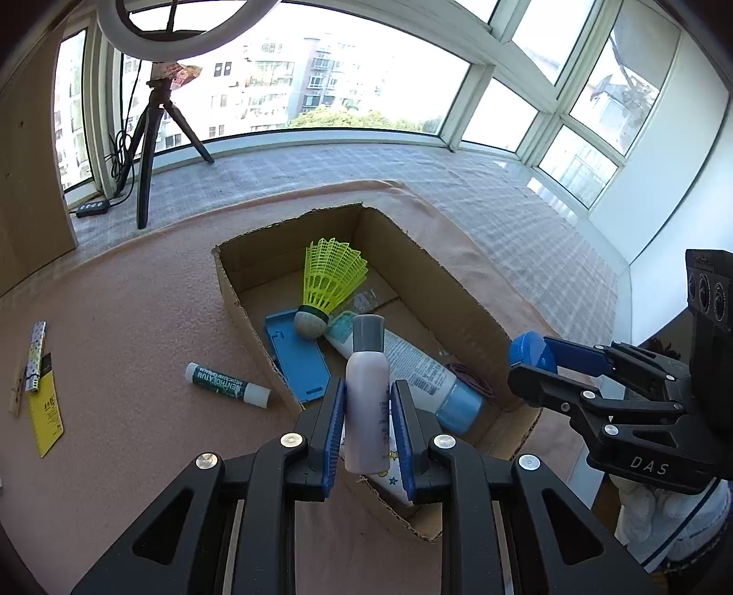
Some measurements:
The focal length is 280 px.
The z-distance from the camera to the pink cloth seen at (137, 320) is 0.200 meters.
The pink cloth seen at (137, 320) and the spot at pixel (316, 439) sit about 0.236 meters from each other.
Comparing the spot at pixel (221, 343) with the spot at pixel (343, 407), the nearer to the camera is the spot at pixel (343, 407).
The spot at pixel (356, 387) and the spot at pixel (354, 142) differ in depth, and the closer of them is the spot at pixel (356, 387).
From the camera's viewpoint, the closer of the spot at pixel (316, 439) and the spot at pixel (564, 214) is the spot at pixel (316, 439).
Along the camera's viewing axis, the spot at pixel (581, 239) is 0.730 meters out.
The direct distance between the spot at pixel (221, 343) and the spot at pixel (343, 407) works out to 0.161 meters.
